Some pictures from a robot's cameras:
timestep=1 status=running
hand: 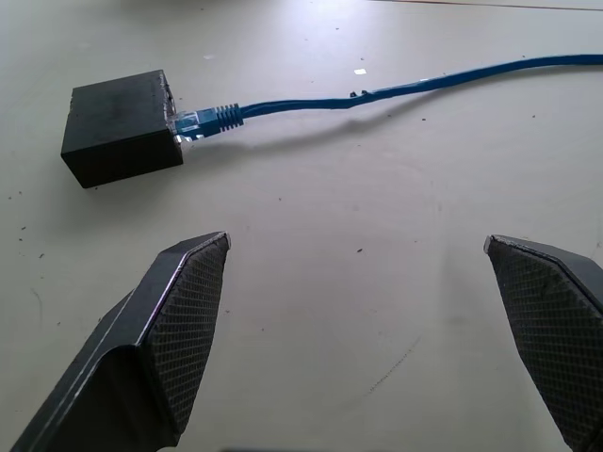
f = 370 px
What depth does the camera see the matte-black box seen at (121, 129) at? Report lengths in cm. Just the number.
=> 14.7
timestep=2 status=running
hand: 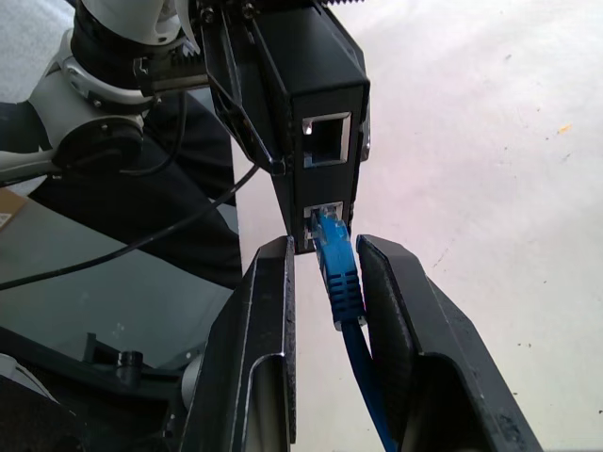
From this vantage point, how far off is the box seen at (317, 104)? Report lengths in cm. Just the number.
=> 8.9
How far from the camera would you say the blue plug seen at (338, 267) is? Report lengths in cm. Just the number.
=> 9.5
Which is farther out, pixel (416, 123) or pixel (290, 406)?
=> pixel (416, 123)
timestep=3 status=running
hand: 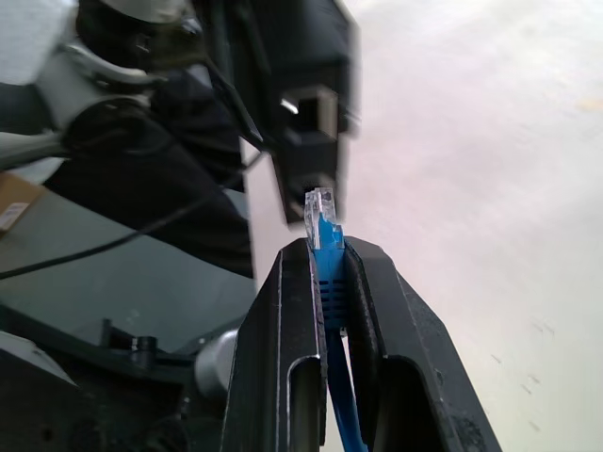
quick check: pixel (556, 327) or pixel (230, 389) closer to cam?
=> pixel (230, 389)
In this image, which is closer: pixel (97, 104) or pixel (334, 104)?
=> pixel (334, 104)
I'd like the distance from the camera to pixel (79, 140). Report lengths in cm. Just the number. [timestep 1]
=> 14.4
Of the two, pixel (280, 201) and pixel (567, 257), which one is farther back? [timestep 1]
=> pixel (280, 201)
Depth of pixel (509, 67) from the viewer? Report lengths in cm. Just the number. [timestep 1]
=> 18.5
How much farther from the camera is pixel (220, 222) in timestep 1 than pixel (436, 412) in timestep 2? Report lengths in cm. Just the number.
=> 7.8
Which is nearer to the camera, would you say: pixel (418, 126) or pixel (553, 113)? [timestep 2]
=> pixel (553, 113)
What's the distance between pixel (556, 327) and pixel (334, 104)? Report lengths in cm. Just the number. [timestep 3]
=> 14.6
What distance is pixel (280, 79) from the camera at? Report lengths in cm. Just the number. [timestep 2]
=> 9.0
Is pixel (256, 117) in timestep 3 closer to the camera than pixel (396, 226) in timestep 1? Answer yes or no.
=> yes
